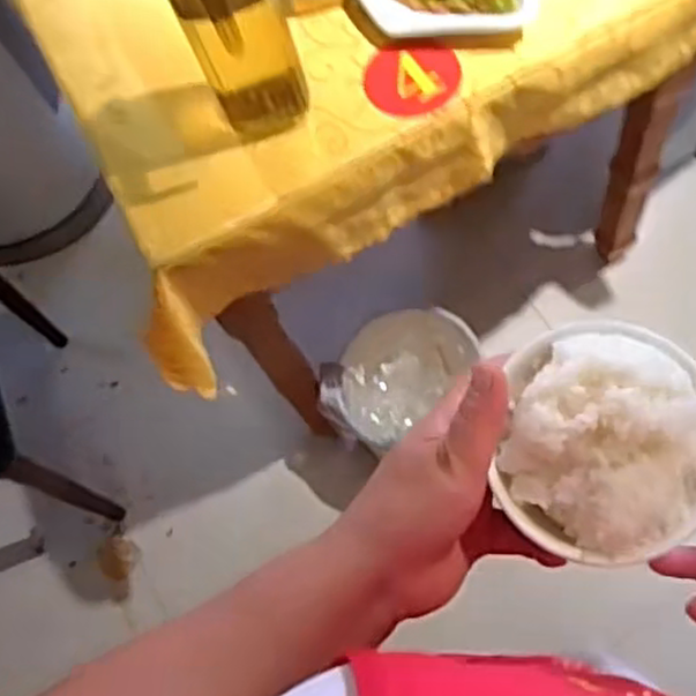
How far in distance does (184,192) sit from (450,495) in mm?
516

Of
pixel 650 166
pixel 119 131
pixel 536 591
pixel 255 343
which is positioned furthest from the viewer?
pixel 536 591

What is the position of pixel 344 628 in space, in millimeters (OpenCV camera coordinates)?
(0, 120, 375)

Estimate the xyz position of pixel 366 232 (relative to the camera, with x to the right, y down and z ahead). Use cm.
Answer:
(2.0, -12.0, 87.2)

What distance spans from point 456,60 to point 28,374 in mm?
1020

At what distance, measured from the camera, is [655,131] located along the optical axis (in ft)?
3.425

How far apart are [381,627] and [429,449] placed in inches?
3.18

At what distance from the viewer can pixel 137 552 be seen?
1394 millimetres

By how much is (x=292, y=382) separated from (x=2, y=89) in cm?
66.8

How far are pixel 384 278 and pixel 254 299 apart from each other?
527 millimetres

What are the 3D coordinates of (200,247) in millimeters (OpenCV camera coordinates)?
(-130, -91, 768)

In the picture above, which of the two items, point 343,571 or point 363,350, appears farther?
point 363,350

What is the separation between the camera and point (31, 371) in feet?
4.984

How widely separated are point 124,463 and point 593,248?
34.10 inches

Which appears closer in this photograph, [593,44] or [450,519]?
[450,519]

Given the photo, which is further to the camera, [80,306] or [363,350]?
[80,306]

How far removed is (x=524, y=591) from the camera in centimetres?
142.9

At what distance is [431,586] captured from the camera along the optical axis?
1.296 feet

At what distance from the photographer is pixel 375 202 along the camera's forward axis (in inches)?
33.43

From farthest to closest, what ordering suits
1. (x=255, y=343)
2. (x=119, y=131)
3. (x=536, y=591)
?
(x=536, y=591) > (x=255, y=343) > (x=119, y=131)

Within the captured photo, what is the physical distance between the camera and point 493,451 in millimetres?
381

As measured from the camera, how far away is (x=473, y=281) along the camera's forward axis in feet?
4.952

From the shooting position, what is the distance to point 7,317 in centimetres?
146.9
